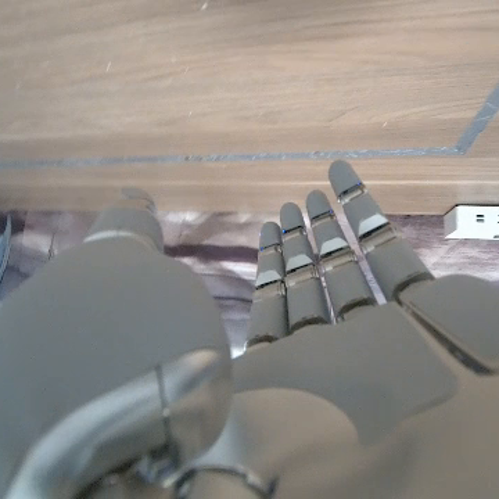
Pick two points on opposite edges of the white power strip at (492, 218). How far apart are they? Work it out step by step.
Actual span ≈ 5.6 cm
Opposite edges: (492, 238), (493, 205)
Apparent span = √((493 − 492)² + (238 − 205)²) = 33 px
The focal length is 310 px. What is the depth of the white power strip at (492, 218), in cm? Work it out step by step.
Depth = focal length × actual span / apparent span = 310 × 5.6 / 33 = 52.6 cm
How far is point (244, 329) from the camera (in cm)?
64.5
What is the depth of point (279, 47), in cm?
25.4
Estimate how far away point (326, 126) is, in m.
0.360
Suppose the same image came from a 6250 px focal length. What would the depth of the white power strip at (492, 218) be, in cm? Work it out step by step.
Depth = focal length × actual span / apparent span = 6250 × 5.6 / 33 = 1060.6 cm
